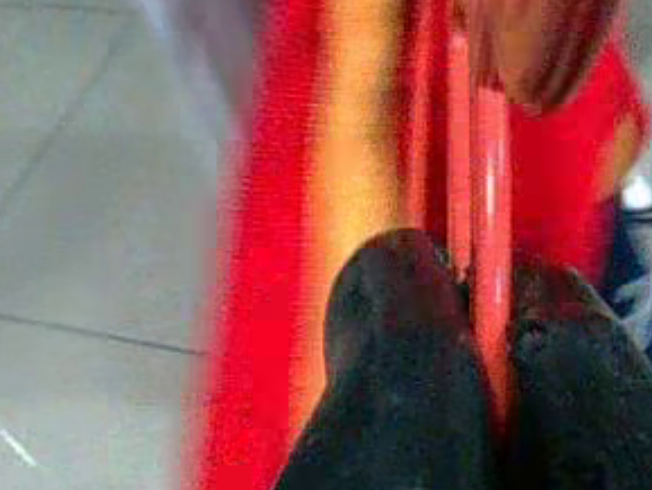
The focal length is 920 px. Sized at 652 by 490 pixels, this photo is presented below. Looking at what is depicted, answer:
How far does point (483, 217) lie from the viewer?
0.084 meters

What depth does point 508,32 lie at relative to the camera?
0.064 metres

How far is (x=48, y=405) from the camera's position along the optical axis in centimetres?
93.2

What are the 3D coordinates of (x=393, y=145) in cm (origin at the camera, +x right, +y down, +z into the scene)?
(1.1, -1.5, 14.1)

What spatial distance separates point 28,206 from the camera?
1102 mm

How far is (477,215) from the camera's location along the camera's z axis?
0.085 meters

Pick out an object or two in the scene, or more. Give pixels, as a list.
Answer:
- red hanger [468,143]

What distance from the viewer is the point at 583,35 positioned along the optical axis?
2.35 inches

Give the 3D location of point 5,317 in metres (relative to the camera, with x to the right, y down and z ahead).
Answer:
(-0.342, 0.076, 1.010)

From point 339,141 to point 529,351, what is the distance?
7.7 centimetres

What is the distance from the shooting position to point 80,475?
0.880m

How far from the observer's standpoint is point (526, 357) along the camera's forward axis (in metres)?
0.071
